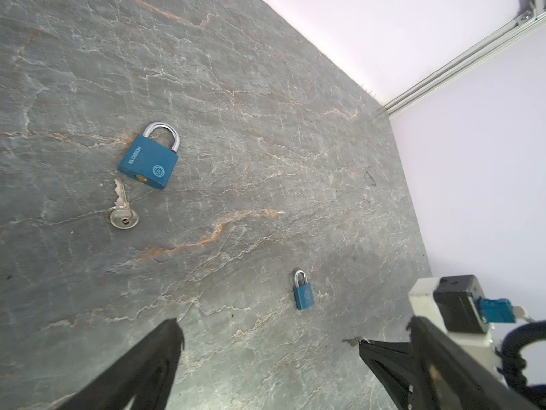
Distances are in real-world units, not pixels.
Between point 268,218 and point 95,90, how far is it?
=> 20.5 centimeters
Camera-to-point 268,218 range?
=> 29.6 centimeters
Tell me: point 95,90 or point 154,386, which is nearer the camera?
=> Point 154,386
Tell me: point 93,27 or point 522,115, which is nearer the camera?
=> Point 93,27
